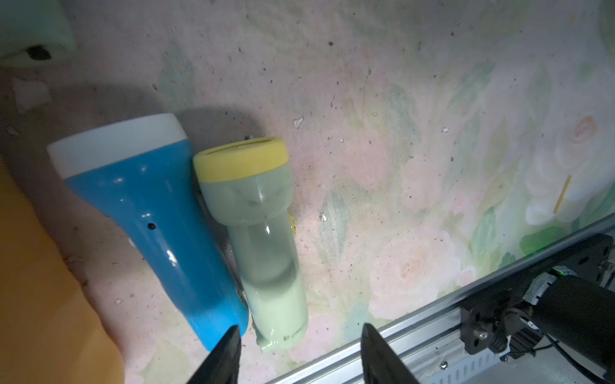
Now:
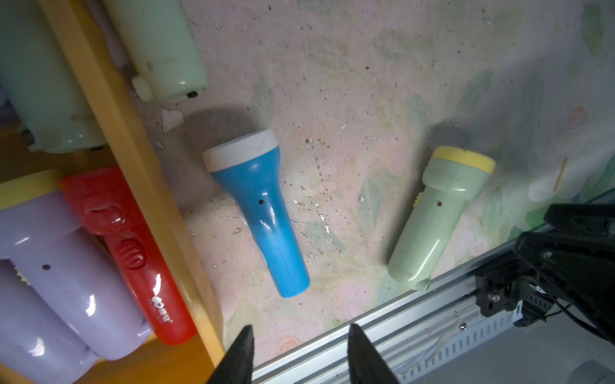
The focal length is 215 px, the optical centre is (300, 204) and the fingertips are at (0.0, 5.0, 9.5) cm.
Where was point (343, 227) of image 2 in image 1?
[299, 252]
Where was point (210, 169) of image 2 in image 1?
[59, 174]
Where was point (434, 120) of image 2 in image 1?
[419, 122]
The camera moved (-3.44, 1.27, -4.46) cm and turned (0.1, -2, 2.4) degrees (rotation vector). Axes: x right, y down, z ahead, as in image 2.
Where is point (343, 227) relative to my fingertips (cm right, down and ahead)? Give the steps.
In image 1: (299, 252)
Lens distortion: small
With the camera's turn undone = (299, 252) rotated by (-0.1, 2, -2.4) degrees = (309, 252)
Parallax in x = 309 − 343 = -34 px
Pixels from centre = 309 − 300 = 9 px
Depth = (focal length × move right − pixels from centre × move ahead) ÷ parallax = (215 × (-3.44) − 9 × (-4.46)) ÷ (-34) = (-739.6 − (-40.14)) ÷ (-34) = -699.46 ÷ (-34) = 20.6 cm
Right of the camera ≈ 4.1 cm
Down from the camera ≈ 2.0 cm
From the fingertips = (right, down, depth) − fingertips = (4.1, 2.0, 20.6) − (0.0, 5.0, 9.5) = (4.1, -3.0, 11.1) cm
Would the fingertips close on that exact spot? no
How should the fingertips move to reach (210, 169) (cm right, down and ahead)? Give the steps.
In image 1: (59, 174)
Lens distortion: small
With the camera's turn undone = (59, 174) rotated by (-0.1, 2, -2.4) degrees = (74, 185)
Parallax in x = 74 − 210 = -136 px
Pixels from centre = 74 − 300 = -226 px
Depth = (focal length × move right − pixels from centre × move ahead) ÷ parallax = (215 × (-3.44) − (-226) × (-4.46)) ÷ (-136) = (-739.6 − 1007.96) ÷ (-136) = -1747.56 ÷ (-136) = 12.8 cm
Right of the camera = (x − centre x) × depth ÷ focal length = (210 − 300) × 12.8 ÷ 215 = -5.4 cm
Down from the camera = (y − centre y) × depth ÷ focal length = (169 − 204) × 12.8 ÷ 215 = -2.1 cm
From the fingertips = (right, down, depth) − fingertips = (-5.4, -2.1, 12.8) − (0.0, 5.0, 9.5) = (-5.4, -7.1, 3.3) cm
Would the fingertips close on that exact spot? no
